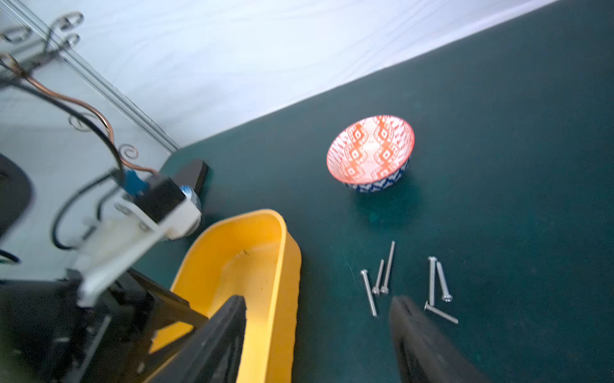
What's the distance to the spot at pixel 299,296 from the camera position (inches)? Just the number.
10.2
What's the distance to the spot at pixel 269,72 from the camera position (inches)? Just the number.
23.1
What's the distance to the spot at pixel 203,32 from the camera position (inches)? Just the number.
21.3
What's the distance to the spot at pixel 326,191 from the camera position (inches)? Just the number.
13.6
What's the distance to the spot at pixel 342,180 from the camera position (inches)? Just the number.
11.1
